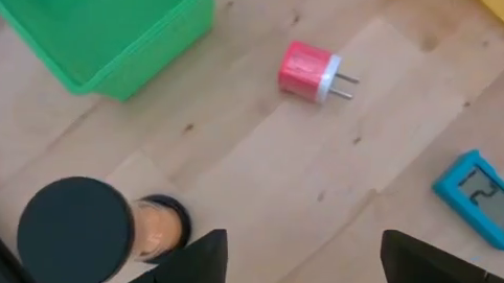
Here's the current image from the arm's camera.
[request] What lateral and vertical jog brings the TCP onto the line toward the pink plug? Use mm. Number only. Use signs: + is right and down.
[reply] +12, -48
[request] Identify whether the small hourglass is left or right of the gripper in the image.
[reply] left
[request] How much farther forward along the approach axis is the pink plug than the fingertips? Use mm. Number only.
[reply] 133
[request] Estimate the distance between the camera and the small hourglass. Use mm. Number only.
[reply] 132
